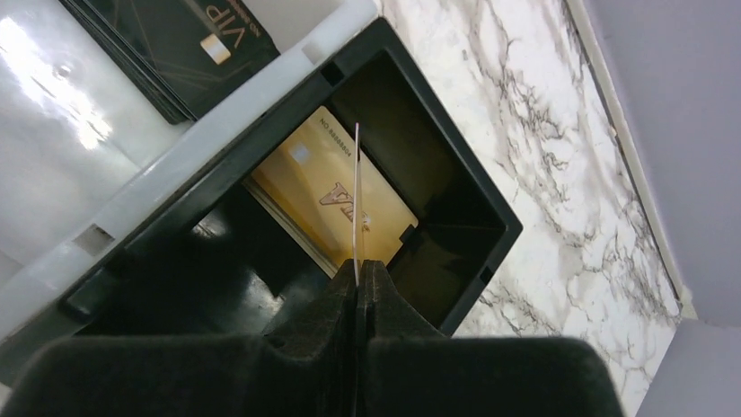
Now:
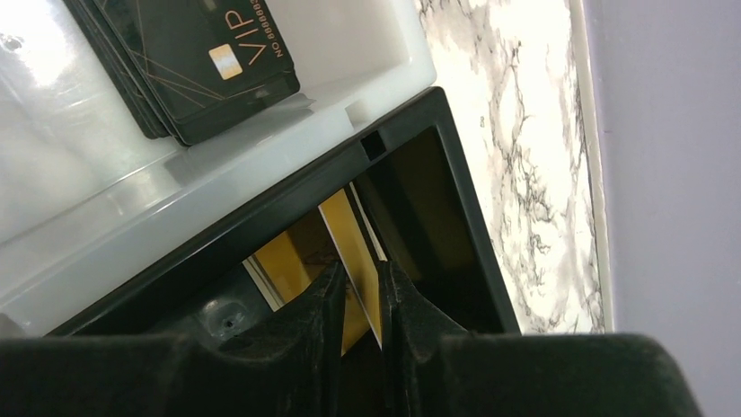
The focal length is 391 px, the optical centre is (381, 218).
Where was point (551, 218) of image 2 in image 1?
[562, 135]
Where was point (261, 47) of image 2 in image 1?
[241, 30]
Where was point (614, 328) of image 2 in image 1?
[665, 235]
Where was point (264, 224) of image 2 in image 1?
[256, 146]
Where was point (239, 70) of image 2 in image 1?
[228, 54]
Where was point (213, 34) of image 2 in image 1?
[200, 29]
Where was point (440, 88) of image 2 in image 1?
[382, 18]
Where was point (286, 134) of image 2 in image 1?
[257, 76]
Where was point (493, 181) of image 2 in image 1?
[490, 109]
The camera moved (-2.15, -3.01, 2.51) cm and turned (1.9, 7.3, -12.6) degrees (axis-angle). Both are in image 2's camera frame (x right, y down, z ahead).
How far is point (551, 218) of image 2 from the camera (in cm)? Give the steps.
Same point in image 1: (562, 135)
Lens distortion: small
Corrected for the turn = (562, 135) rotated by (-1.9, -7.3, 12.6) degrees = (516, 186)
Shift in x = 516 - 551 = -35 px
Pixels from centre = 516 - 381 = 135 px
Depth = (focal length × move right - pixels from centre × move ahead) / shift = (391 × (-2.15) - 135 × 2.51) / (-35) = (-840.65 - 338.85) / (-35) = -1179.5 / (-35) = 33.7 cm
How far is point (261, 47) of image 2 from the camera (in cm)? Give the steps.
Same point in image 1: (241, 30)
Lens distortion: small
Corrected for the turn = (241, 30) rotated by (-1.9, -7.3, 12.6) degrees = (231, 5)
Shift in y = 5 - 47 = -42 px
Pixels from centre = 5 - 218 = -213 px
Depth = (focal length × move down - pixels from centre × move ahead) / shift = (391 × (-3.01) - (-213) × 2.51) / (-42) = (-1176.91 - (-534.63)) / (-42) = -642.28 / (-42) = 15.3 cm
